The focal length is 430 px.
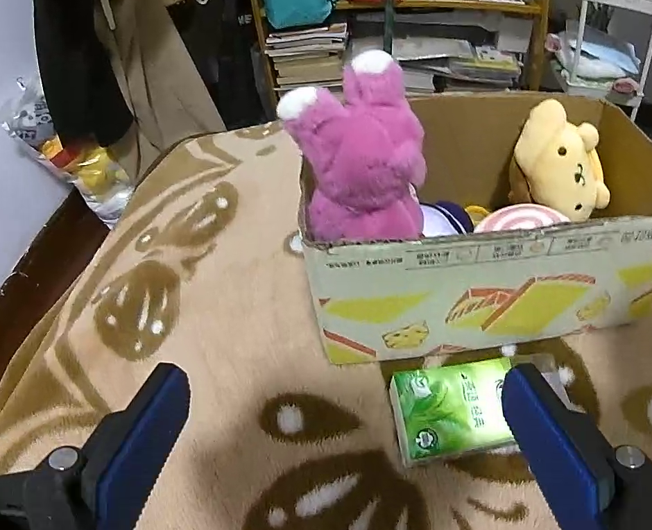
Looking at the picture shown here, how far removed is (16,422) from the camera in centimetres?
28.1

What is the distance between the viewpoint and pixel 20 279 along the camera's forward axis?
37.90 inches

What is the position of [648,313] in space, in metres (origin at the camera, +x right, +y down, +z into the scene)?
(0.255, 0.042, 0.268)

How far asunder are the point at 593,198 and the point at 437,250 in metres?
0.18

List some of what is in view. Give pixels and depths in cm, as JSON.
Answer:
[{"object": "bed blanket", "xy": [214, 458], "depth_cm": 24.8}, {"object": "cardboard box", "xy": [499, 284], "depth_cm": 21.7}]

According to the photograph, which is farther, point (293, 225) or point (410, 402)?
point (293, 225)

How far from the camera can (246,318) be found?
316mm

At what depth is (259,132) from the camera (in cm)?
52.2

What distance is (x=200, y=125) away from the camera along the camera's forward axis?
1.03 m

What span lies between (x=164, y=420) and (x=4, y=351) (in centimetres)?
116.2

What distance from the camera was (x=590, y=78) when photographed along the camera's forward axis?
2.410ft

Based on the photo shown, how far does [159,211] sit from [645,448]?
0.50 meters

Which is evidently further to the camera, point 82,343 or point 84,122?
point 84,122

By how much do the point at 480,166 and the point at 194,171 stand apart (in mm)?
326

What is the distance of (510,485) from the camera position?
0.21m

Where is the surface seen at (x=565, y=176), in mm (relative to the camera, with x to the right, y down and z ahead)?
(175, -64, 274)

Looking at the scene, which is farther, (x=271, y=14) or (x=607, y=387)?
(x=271, y=14)

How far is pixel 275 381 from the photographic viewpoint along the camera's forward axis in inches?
10.90
